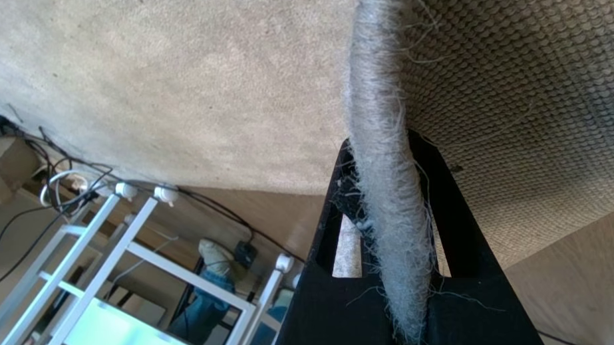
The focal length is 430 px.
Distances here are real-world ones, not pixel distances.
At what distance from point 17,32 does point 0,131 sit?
0.690m

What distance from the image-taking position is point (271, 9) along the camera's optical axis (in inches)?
14.72

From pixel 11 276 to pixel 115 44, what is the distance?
6.148 ft

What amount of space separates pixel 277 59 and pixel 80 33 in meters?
0.307

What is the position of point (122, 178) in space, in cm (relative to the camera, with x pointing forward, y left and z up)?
(123.8, 50.1, -1.6)

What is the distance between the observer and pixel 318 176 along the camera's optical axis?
2.096 ft

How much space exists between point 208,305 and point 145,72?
3.789 feet

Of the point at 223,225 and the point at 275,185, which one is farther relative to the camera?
the point at 223,225

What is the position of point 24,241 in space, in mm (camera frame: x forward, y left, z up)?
(2029, 1231, -304)

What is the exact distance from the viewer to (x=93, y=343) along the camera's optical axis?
1408 millimetres

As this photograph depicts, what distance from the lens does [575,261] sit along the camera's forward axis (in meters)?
0.540

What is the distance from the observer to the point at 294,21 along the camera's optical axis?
1.227ft

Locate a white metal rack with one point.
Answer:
(124, 268)

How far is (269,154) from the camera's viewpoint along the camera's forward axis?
0.649 metres

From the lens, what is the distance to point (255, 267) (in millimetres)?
1485

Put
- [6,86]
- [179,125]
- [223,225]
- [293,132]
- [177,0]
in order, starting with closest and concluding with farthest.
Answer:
[177,0] < [293,132] < [179,125] < [6,86] < [223,225]

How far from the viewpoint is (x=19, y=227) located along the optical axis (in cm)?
201.6

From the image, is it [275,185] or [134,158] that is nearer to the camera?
[275,185]
